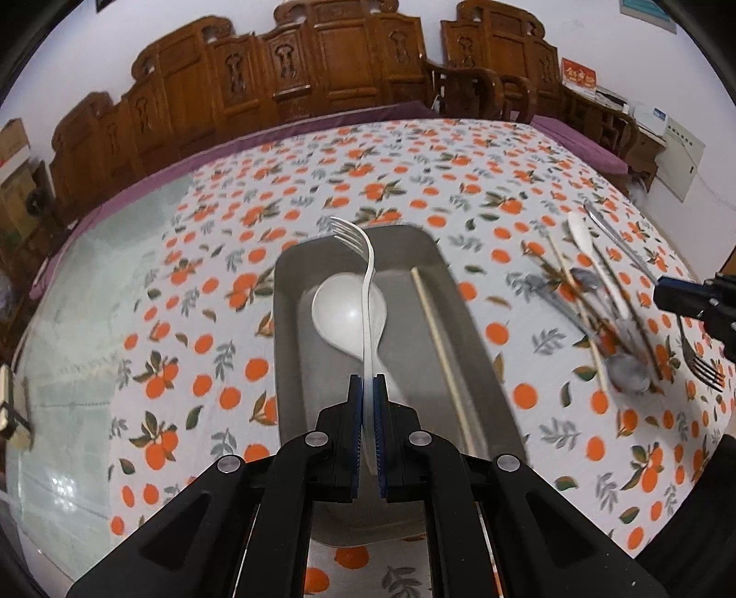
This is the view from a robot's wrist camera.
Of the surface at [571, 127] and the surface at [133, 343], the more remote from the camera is the surface at [571, 127].
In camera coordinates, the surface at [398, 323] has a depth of 226mm.
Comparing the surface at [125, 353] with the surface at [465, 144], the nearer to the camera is the surface at [125, 353].
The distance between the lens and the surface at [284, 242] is 302mm.
